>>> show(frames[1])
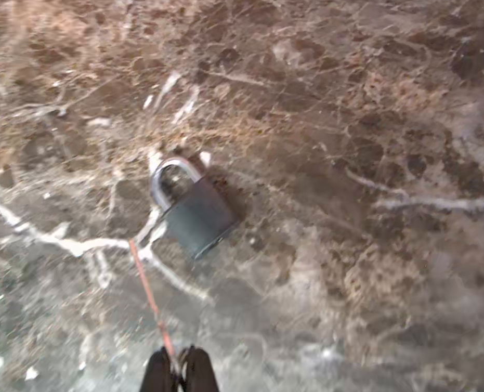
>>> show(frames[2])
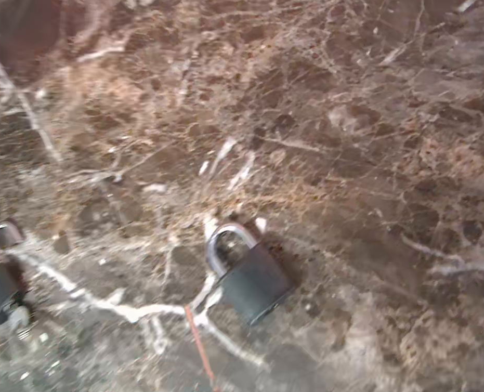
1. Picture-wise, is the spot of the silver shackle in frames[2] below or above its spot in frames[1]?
Below
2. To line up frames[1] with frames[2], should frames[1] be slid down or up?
Down
